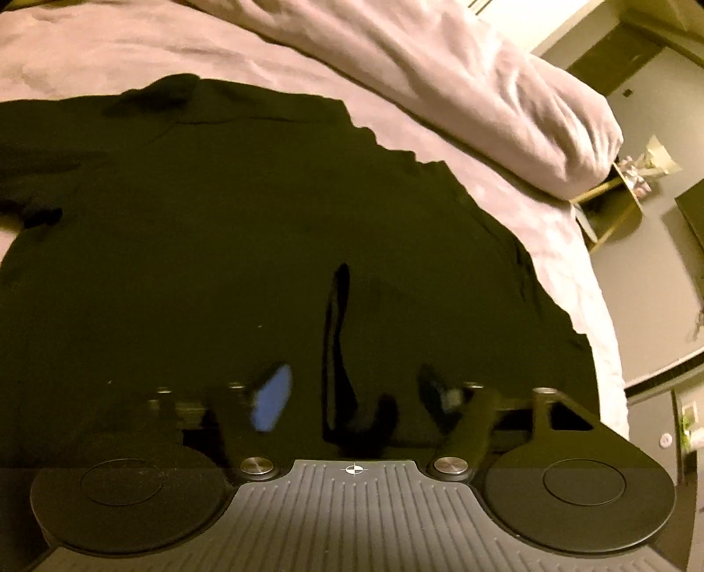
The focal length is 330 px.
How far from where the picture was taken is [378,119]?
34.1 cm

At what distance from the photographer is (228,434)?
0.240 ft

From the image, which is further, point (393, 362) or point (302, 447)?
point (393, 362)

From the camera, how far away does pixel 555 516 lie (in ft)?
0.134

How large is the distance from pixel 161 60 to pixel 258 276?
0.256 m

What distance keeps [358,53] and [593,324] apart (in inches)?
20.56

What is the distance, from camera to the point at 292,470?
0.200 ft

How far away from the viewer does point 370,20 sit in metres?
0.328

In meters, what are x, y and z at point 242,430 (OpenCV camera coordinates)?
(-0.028, 0.035, 0.074)

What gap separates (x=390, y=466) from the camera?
63 millimetres

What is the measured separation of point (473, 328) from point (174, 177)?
231 millimetres

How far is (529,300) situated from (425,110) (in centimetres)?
28.1

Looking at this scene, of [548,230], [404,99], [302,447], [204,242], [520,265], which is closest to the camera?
[302,447]

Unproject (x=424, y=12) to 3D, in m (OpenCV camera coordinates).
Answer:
(0.109, -0.425, 0.359)

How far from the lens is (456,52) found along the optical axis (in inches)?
15.18

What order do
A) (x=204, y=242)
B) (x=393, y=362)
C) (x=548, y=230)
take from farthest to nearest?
(x=548, y=230) > (x=393, y=362) > (x=204, y=242)

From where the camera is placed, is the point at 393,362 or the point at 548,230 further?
the point at 548,230

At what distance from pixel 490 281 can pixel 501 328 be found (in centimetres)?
4.6

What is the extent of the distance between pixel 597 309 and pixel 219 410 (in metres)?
0.597

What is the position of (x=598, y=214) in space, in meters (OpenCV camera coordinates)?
(1.721, -0.549, 1.800)

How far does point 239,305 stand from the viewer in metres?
0.156

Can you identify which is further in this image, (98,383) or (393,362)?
(393,362)

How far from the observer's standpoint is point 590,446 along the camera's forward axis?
2.24 inches
